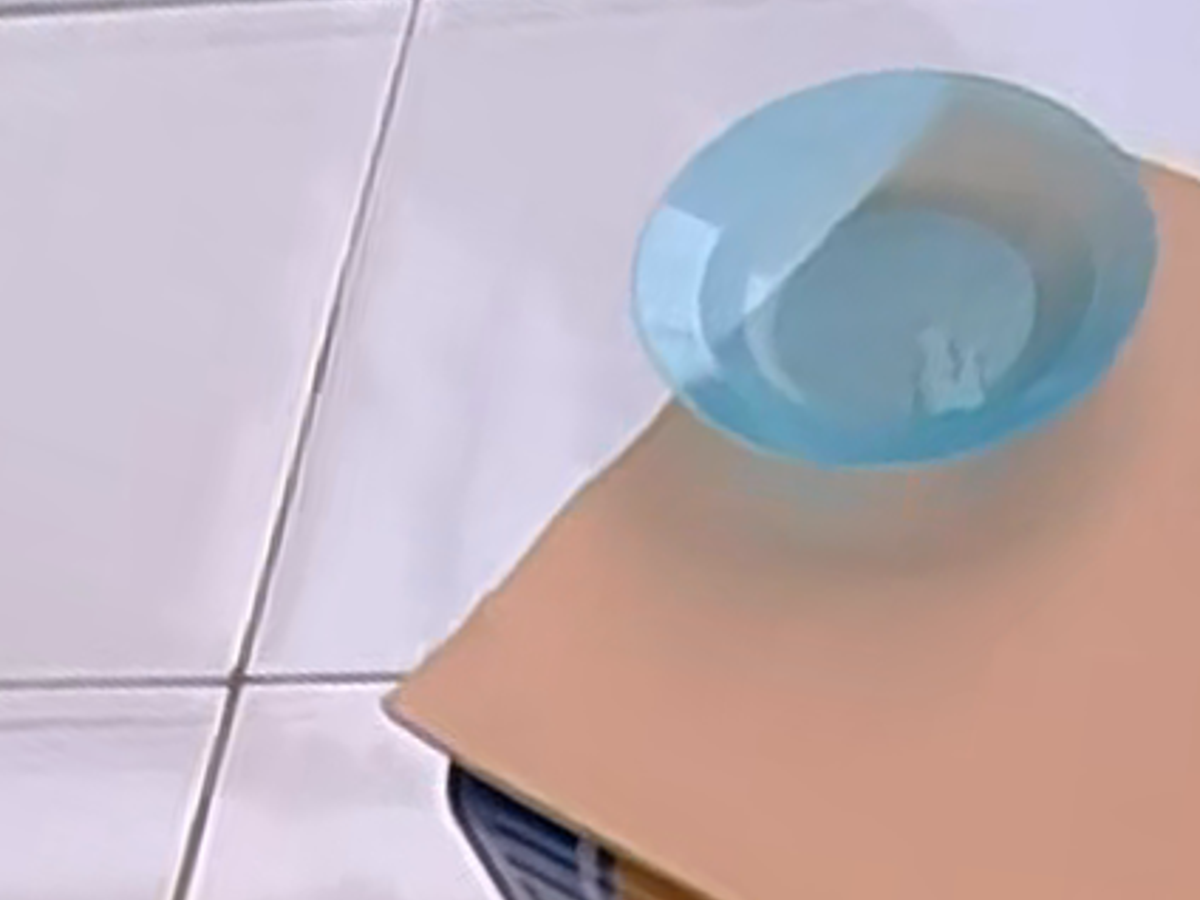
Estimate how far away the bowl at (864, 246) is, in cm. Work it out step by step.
Edge pixels: (632, 269), (1155, 269)
Actual size ≈ 13.2 cm
Size in pixels = 1155 - 632 = 523 px
Focal length ≈ 2150 px
Depth = focal length * actual size / size in pixels = 2150 * 13.2 / 523 = 54.3 cm
